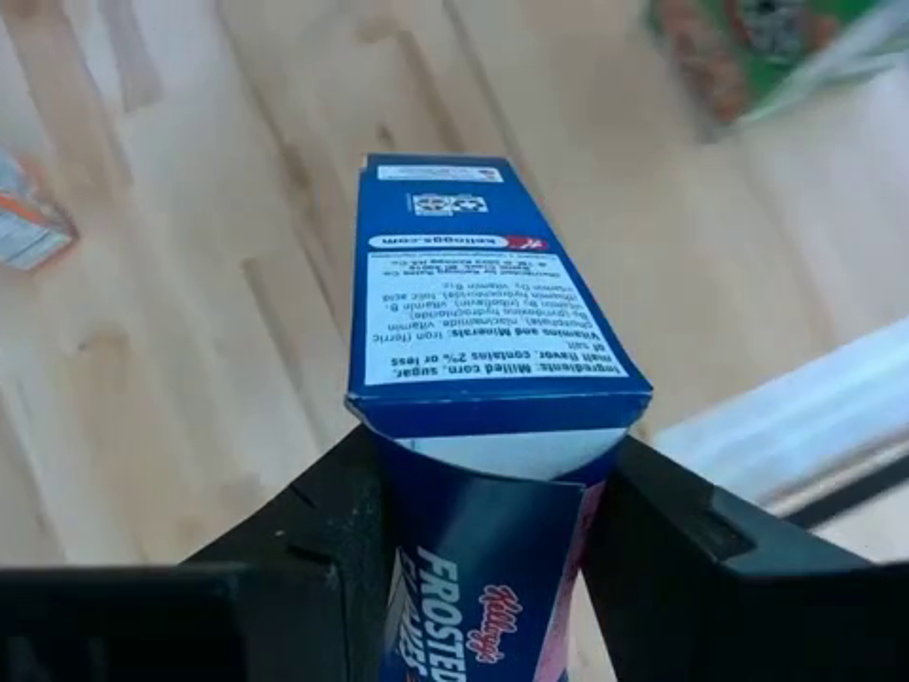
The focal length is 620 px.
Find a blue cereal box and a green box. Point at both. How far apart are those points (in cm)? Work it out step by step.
Blue cereal box: at (502, 391), depth ≈ 8.1 cm
Green box: at (764, 50), depth ≈ 22.9 cm
Gap across the image ≈ 16.2 cm
Depth gap = 22.9 − 8.1 = 14.8 cm
Straight-line distance = √(gap across the image² + depth gap²) = √(16.2² + 14.8²) = 21.9 cm
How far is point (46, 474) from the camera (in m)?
0.40
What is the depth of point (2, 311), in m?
0.41
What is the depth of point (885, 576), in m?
0.04
